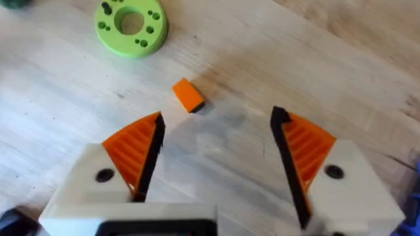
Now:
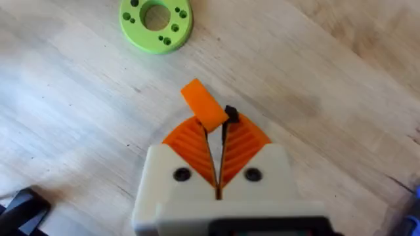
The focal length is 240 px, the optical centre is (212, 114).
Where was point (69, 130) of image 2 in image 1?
[54, 144]
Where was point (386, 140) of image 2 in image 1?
[379, 116]
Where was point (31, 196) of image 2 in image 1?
[16, 217]
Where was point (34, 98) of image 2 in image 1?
[17, 115]
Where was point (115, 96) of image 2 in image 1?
[98, 104]
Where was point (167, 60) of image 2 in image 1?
[146, 63]
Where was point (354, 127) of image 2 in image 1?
[344, 106]
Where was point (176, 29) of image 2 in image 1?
[152, 31]
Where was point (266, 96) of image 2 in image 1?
[250, 86]
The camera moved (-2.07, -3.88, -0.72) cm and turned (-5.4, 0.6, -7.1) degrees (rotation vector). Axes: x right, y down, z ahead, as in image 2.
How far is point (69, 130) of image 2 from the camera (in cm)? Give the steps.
Same point in image 1: (54, 144)
Lens distortion: small
With the camera's turn undone = (54, 144) rotated by (5.4, -0.6, 7.1) degrees = (50, 101)
Disparity in y = 101 - 130 = -29 px
Pixels from centre = 101 - 114 = -13 px
Depth = (focal length * move down - pixels from centre * move ahead) / disparity = (240 * (-3.88) - (-13) * (-0.72)) / (-29) = (-931.2 - 9.36) / (-29) = -940.56 / (-29) = 32.4 cm
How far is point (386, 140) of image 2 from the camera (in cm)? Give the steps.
Same point in image 1: (379, 116)
Lens distortion: small
With the camera's turn undone = (379, 116) rotated by (5.4, -0.6, 7.1) degrees = (375, 114)
Disparity in y = 114 - 140 = -26 px
Pixels from centre = 114 - 114 = 0 px
Depth = (focal length * move down - pixels from centre * move ahead) / disparity = (240 * (-3.88) - 0 * (-0.72)) / (-26) = (-931.2 - 0) / (-26) = -931.2 / (-26) = 35.8 cm
